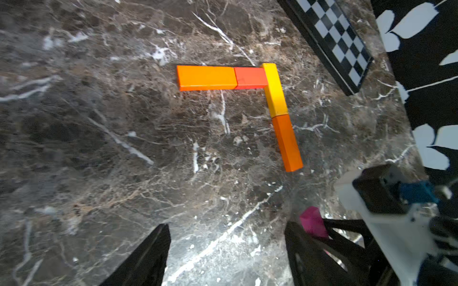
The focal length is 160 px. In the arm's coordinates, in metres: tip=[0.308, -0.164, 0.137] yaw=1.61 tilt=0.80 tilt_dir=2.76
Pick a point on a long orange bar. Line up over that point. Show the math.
Long orange bar: pixel (198, 78)
Spot straight below the gripper: (187, 204)
Offset right in the picture ≈ 0.002 m
Offset up in the picture ≈ 0.159 m
Picture right, in the arm's axes = (cos(yaw), sin(yaw)) = (cos(1.61), sin(1.61)) = (-0.039, 0.999)
Picture up, in the arm's axes = (-sin(yaw), cos(yaw)) = (-0.999, -0.039)
Move = offset right × picture right + offset up × picture up = 0.002 × (-0.039, 0.999) + 0.159 × (-0.999, -0.039) = (-0.159, -0.004) m
New position = tip + move = (0.308, -0.164) + (-0.159, -0.004) = (0.149, -0.168) m
Distance to move = √((-0.159)² + (-0.004)²) = 0.159 m
Already lined up (within 0.02 m)? 0.159 ≥ 0.02, so no
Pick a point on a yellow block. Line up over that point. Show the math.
Yellow block: pixel (272, 90)
Spot straight below the gripper: (187, 204)
Offset right in the picture ≈ 0.134 m
Offset up in the picture ≈ 0.170 m
Picture right, in the arm's axes = (cos(yaw), sin(yaw)) = (cos(1.61), sin(1.61)) = (-0.039, 0.999)
Picture up, in the arm's axes = (-sin(yaw), cos(yaw)) = (-0.999, -0.039)
Move = offset right × picture right + offset up × picture up = 0.134 × (-0.039, 0.999) + 0.170 × (-0.999, -0.039) = (-0.175, 0.127) m
New position = tip + move = (0.308, -0.164) + (-0.175, 0.127) = (0.133, -0.037) m
Distance to move = √((-0.175)² + 0.127²) = 0.216 m
Already lined up (within 0.02 m)? 0.216 ≥ 0.02, so no
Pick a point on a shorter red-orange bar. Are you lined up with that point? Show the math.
Shorter red-orange bar: pixel (252, 79)
Spot straight below the gripper: (187, 204)
Offset right in the picture ≈ 0.091 m
Offset up in the picture ≈ 0.181 m
Picture right, in the arm's axes = (cos(yaw), sin(yaw)) = (cos(1.61), sin(1.61)) = (-0.039, 0.999)
Picture up, in the arm's axes = (-sin(yaw), cos(yaw)) = (-0.999, -0.039)
Move = offset right × picture right + offset up × picture up = 0.091 × (-0.039, 0.999) + 0.181 × (-0.999, -0.039) = (-0.184, 0.084) m
New position = tip + move = (0.308, -0.164) + (-0.184, 0.084) = (0.124, -0.080) m
Distance to move = √((-0.184)² + 0.084²) = 0.202 m
Lined up (within 0.02 m)? 0.202 ≥ 0.02, so no
